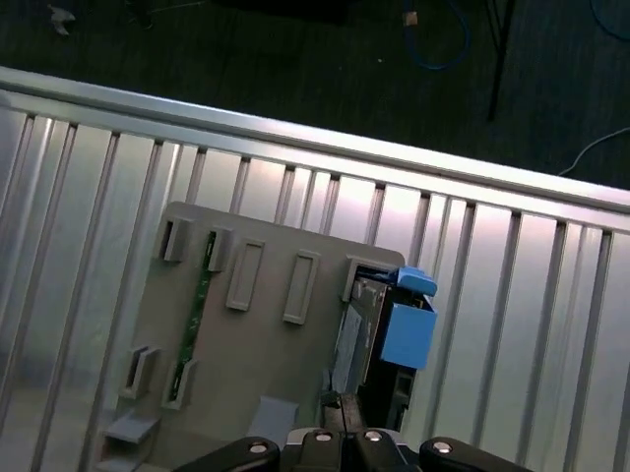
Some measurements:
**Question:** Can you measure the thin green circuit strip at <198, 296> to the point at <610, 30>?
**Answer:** approximately 147.3cm

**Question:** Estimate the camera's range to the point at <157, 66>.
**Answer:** approximately 116.4cm

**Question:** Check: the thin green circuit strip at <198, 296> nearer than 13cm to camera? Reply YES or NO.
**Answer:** NO

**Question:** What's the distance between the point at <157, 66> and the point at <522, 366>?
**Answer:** approximately 123.5cm

